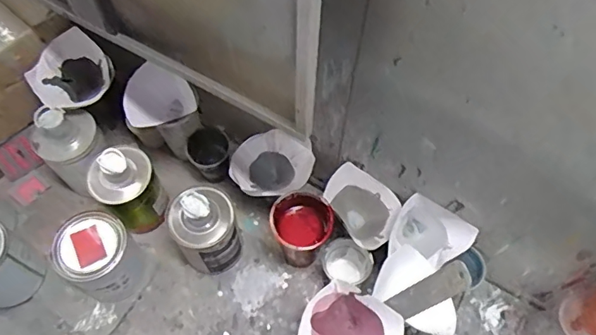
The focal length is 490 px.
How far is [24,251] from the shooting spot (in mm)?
751

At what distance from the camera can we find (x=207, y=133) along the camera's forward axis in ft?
2.673

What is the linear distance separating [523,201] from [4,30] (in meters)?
0.881

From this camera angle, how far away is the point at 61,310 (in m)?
0.783

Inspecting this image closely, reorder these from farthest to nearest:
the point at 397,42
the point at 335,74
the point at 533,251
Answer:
the point at 533,251 → the point at 335,74 → the point at 397,42

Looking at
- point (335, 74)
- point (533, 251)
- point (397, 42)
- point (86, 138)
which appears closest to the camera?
point (397, 42)

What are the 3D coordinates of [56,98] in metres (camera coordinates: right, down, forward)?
(-0.383, -0.110, 0.780)

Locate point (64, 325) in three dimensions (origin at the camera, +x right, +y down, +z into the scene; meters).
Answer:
(-0.370, 0.250, 0.778)

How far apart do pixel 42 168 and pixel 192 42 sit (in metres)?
0.500

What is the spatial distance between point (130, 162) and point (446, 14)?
499mm

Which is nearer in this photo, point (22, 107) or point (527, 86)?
point (527, 86)

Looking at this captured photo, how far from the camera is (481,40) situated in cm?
44.5

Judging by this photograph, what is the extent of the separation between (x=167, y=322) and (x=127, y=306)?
7.0cm

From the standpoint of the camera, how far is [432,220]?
29.86 inches

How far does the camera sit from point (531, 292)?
768 millimetres

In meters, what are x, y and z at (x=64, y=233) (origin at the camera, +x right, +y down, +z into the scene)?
(-0.335, 0.095, 0.706)

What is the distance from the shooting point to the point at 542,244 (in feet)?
2.139

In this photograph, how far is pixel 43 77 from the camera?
0.757 m

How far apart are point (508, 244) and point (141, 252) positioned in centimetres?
58.0

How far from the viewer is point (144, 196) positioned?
74.2cm

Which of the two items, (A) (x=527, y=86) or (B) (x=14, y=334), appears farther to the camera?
(B) (x=14, y=334)

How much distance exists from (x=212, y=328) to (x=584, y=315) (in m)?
0.524

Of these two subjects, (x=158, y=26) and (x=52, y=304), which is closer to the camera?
(x=158, y=26)
